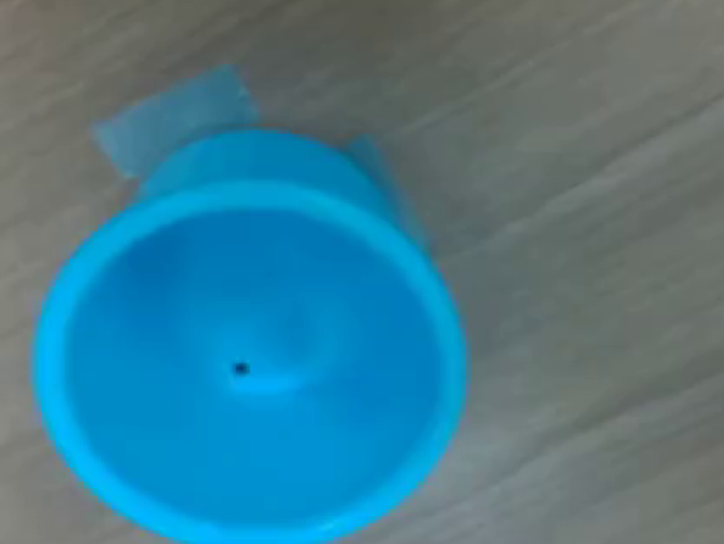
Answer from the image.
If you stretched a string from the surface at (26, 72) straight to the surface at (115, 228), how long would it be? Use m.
About 0.08 m.
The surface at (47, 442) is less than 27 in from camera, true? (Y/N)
Y
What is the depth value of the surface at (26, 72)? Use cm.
Maybe 29 cm.
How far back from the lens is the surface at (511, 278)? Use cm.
33 cm from the camera.
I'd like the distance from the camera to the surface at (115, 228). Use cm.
Estimated at 23 cm.
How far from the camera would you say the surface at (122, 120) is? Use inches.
Maybe 12 in.
